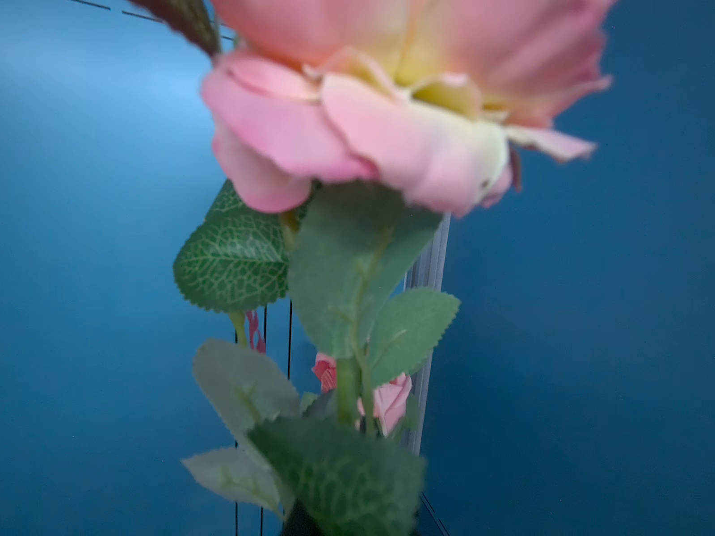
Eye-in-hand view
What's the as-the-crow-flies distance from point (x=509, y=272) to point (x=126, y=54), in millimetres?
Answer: About 466 millimetres.
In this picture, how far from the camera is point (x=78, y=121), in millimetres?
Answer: About 293 millimetres.
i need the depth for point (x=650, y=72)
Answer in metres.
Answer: About 0.234 metres.
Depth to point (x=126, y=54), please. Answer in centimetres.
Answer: About 29.6 centimetres.
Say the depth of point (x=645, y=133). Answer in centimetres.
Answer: About 23.8 centimetres.
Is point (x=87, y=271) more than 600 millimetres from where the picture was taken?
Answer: No.
